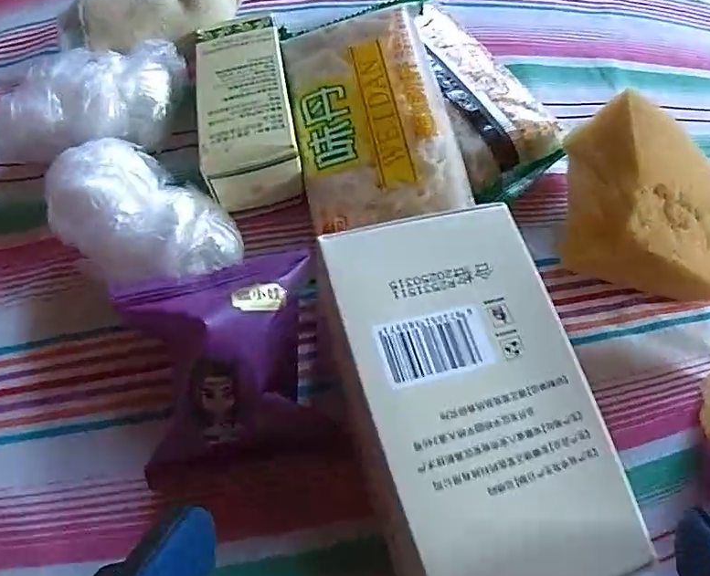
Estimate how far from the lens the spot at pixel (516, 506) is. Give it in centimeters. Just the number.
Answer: 10.4
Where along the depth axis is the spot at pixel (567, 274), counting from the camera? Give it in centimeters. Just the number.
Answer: 18.8
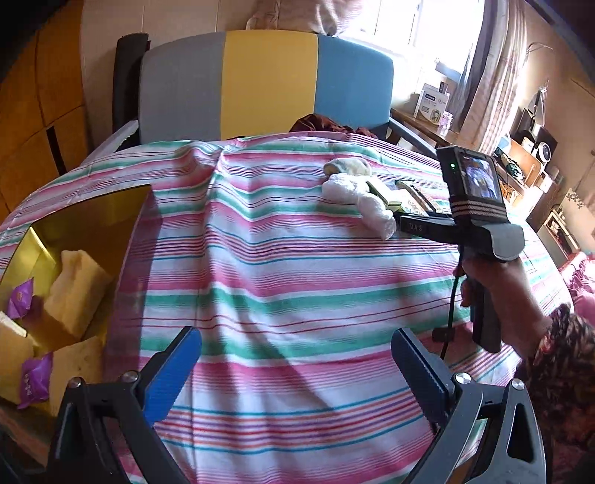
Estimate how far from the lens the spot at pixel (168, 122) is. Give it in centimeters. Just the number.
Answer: 70.9
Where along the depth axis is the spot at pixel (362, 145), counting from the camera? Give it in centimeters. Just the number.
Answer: 44.2
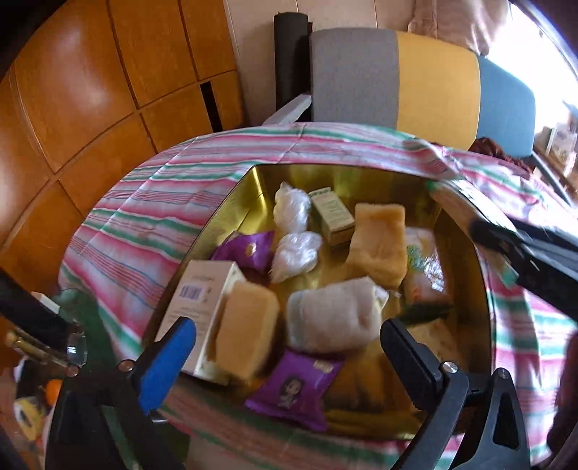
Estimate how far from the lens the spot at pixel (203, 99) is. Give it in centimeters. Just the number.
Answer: 82.5
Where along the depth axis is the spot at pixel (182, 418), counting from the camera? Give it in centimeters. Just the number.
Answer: 15.3
